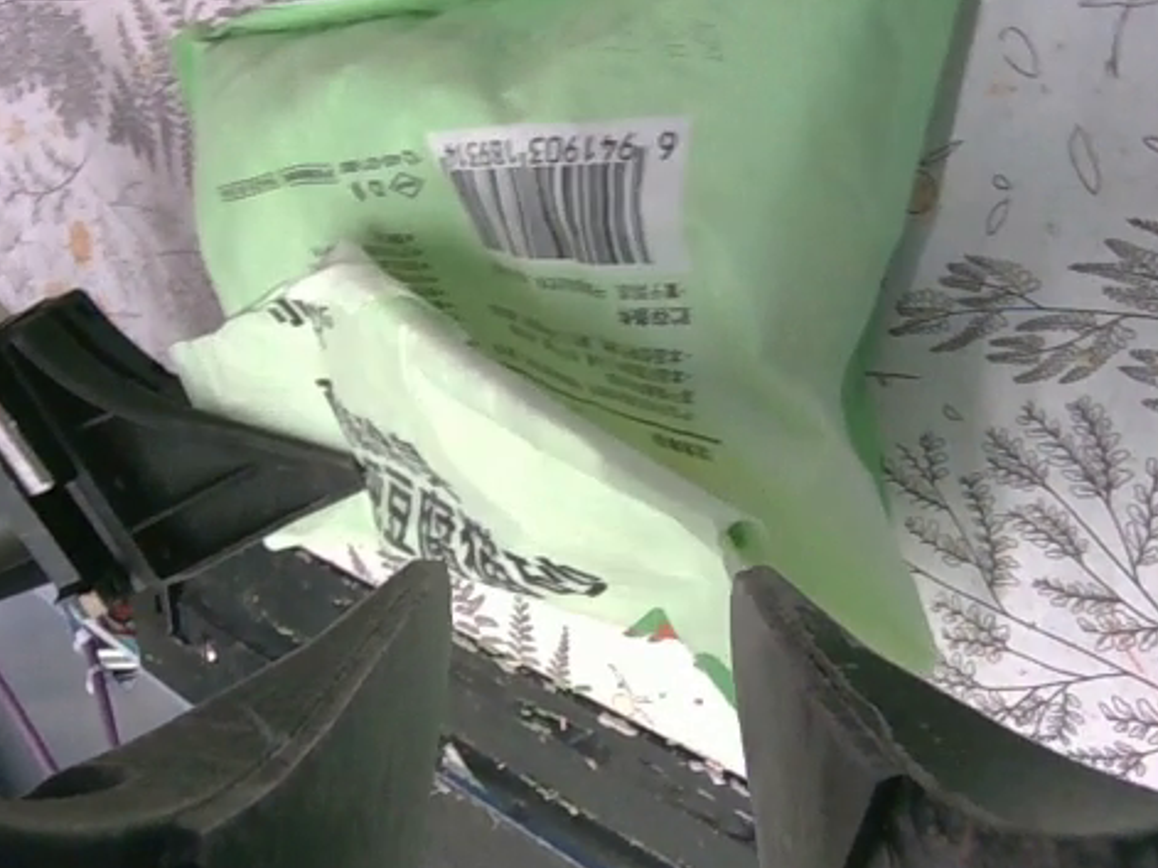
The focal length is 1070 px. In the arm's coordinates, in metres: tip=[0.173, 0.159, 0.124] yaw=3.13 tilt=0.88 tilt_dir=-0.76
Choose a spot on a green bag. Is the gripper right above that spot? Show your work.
Green bag: at (596, 124)
Spot straight below the gripper: (951, 400)
Error right in the image ≈ -0.056 m
Error up in the image ≈ 0.058 m
Image right, in the arm's axes = (cos(yaw), sin(yaw)) = (cos(3.13), sin(3.13)) = (-1.000, 0.012)
Image up, in the arm's axes = (-sin(yaw), cos(yaw)) = (-0.012, -1.000)
Move = error right * image right + error up * image up = -0.056 * (-1.000, 0.012) + 0.058 * (-0.012, -1.000) = (0.055, -0.059) m
Goal = tip + move = (0.173, 0.159) + (0.055, -0.059) = (0.228, 0.100) m
Length of the move = sqrt(0.055^2 + (-0.059)^2) = 0.081 m
Lined up (within 0.02 m)? 0.081 >= 0.02, so no
